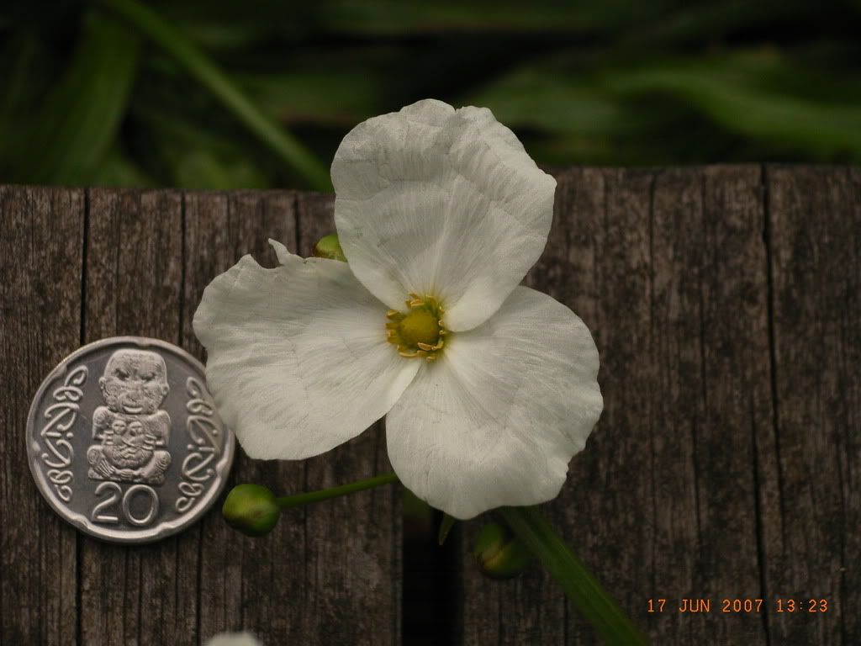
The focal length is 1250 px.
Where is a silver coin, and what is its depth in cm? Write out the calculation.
Pixel: (129, 440)
Edges: (76, 351), (180, 530)
Apparent size = √((180 - 76)² + (530 - 351)²) = 207 px
True size ≈ 2.3 cm
Distance = focal length × true size / apparent size = 1250 × 2.3 / 207 = 13.9 cm
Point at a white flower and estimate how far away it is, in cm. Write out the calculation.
Pixel: (431, 348)
Edges: (397, 113), (435, 506)
Apparent size = √((435 - 397)² + (506 - 113)²) = 395 px
True size ≈ 3.8 cm
Distance = focal length × true size / apparent size = 1250 × 3.8 / 395 = 12.0 cm
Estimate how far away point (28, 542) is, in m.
0.142
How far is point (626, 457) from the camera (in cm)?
14.7
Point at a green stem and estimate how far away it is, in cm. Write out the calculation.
Pixel: (335, 491)
Edges: (278, 504), (397, 476)
Apparent size = √((397 - 278)² + (504 - 476)²) = 122 px
True size ≈ 1.2 cm
Distance = focal length × true size / apparent size = 1250 × 1.2 / 122 = 12.3 cm
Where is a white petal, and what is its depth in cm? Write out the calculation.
Pixel: (440, 209)
Edges: (345, 138), (526, 271)
Apparent size = √((526 - 345)² + (271 - 138)²) = 225 px
True size ≈ 2.2 cm
Distance = focal length × true size / apparent size = 1250 × 2.2 / 225 = 12.2 cm
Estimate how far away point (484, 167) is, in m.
0.119
